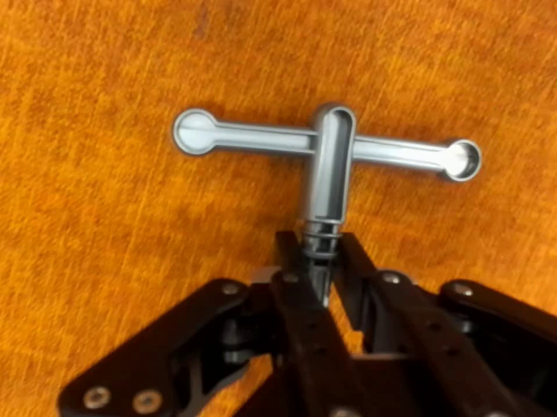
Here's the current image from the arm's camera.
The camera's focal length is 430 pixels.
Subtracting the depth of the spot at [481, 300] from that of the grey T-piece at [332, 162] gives one inch.
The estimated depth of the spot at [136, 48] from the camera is six inches.
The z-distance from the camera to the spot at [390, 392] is three inches.
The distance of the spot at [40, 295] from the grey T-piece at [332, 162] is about five inches.
